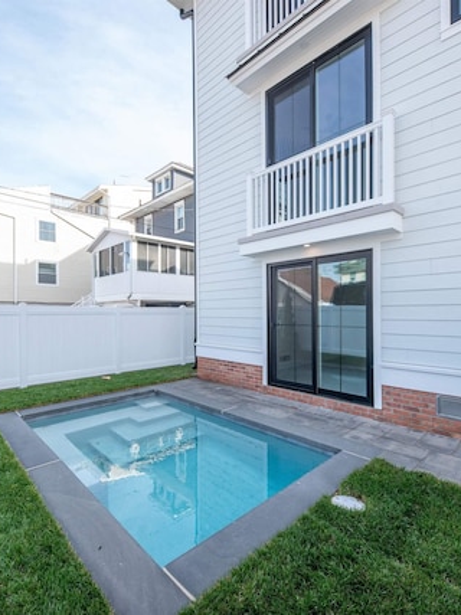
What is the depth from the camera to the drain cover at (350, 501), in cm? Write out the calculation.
Opposite edges: (330, 500), (365, 506)
Real size parallel to the image plane ≈ 27.4 cm
Size in pixels = sqrt((365 - 330)^2 + (506 - 500)^2) = 36 px
Focal length ≈ 330 px
Depth = focal length * real size / size in pixels = 330 * 27.4 / 36 = 251.2 cm
